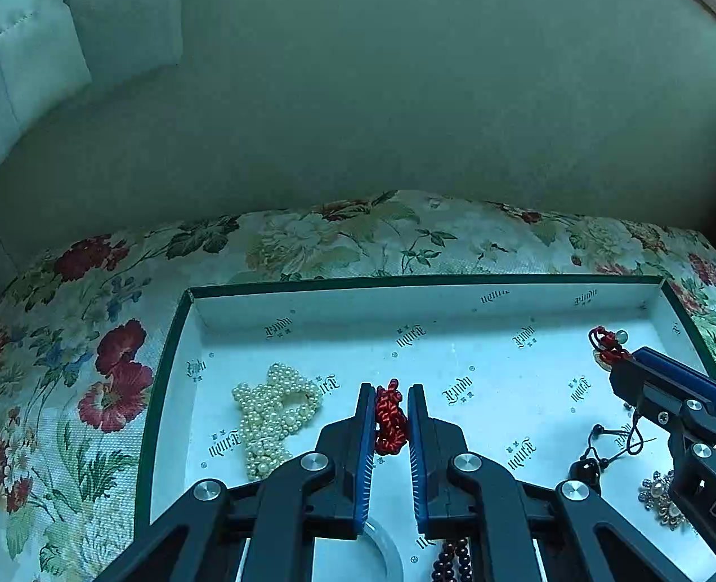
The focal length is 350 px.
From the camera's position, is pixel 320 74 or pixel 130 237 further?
pixel 130 237

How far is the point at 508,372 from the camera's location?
0.592ft

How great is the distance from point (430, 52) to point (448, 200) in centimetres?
15.1

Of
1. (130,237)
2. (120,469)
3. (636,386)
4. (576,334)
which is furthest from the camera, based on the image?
(130,237)

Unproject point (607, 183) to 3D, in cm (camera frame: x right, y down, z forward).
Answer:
(34.7, -15.9, 38.0)

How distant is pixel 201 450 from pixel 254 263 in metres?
0.15

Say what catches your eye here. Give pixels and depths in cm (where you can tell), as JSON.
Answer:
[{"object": "black cord pendant", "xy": [595, 465]}, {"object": "pearl strand", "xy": [274, 417]}, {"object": "floral cushion", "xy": [72, 375]}, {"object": "beaded brooch", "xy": [657, 499], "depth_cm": 11.1}, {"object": "shallow white box", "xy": [505, 292], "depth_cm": 19.3}]

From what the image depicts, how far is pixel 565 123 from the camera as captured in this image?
32.2 cm

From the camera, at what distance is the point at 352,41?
260 millimetres

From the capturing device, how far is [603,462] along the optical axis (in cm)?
13.5

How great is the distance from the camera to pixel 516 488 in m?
0.06

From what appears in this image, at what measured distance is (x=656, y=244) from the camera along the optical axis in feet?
1.01

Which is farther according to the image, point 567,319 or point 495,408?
point 567,319

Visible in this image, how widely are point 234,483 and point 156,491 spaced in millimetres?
40

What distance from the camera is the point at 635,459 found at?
134 mm

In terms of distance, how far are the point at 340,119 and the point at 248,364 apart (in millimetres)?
253

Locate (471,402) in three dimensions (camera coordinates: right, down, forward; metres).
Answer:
(0.060, 0.059, 0.170)

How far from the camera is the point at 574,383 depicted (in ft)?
0.56
